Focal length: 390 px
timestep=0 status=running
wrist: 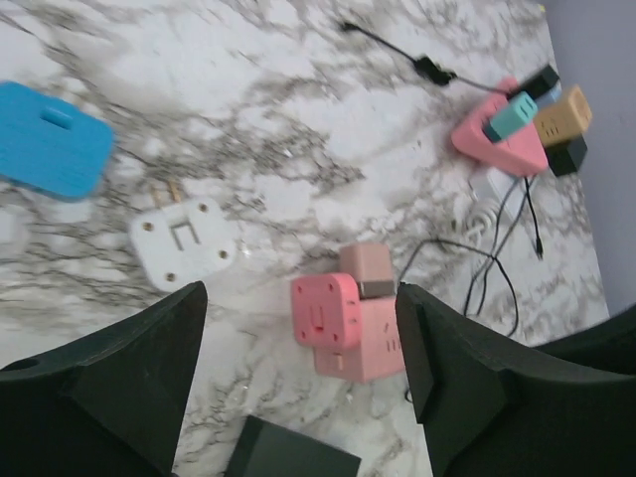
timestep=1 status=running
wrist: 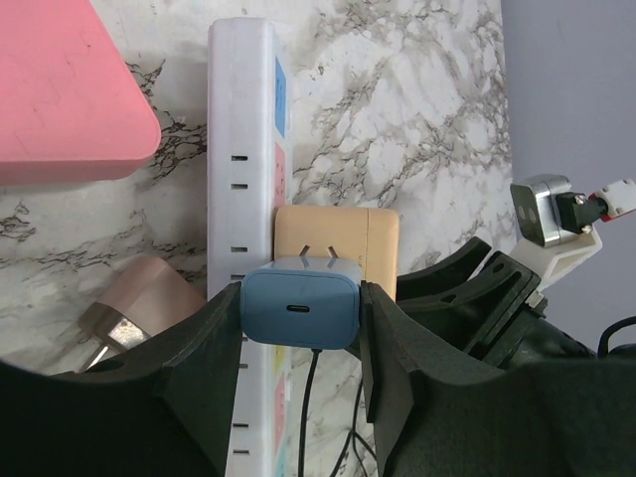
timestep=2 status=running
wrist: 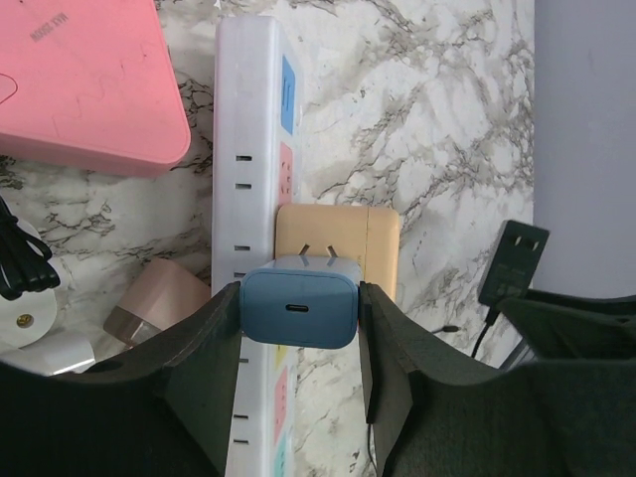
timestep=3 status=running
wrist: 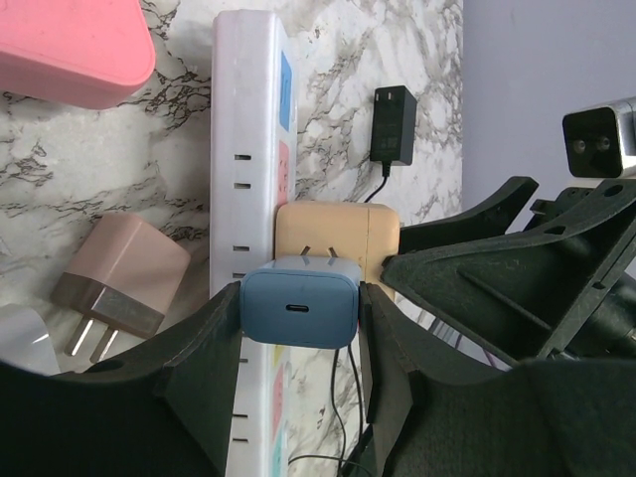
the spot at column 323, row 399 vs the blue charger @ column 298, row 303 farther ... The spot at column 323, row 399.
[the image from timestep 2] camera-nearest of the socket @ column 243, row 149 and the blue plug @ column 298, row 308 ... The blue plug.
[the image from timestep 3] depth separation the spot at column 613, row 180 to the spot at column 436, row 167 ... 41.0 cm.
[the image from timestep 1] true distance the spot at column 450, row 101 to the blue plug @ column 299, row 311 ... 42.7 cm.
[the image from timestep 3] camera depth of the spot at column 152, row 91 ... 19.1 cm.
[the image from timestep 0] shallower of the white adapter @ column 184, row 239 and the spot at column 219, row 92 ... The white adapter @ column 184, row 239.
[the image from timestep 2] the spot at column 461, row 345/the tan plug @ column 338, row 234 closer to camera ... The tan plug @ column 338, row 234.
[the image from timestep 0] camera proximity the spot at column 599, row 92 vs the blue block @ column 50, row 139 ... The blue block @ column 50, row 139.
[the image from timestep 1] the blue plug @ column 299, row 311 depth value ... 13.9 cm.
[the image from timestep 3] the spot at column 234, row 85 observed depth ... 16.9 cm.
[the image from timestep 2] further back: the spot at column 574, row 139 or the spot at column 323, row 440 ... The spot at column 574, row 139.
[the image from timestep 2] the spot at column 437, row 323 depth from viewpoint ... 45.9 cm.
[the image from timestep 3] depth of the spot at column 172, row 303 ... 21.3 cm.
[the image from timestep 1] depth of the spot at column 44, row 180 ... 14.8 cm.
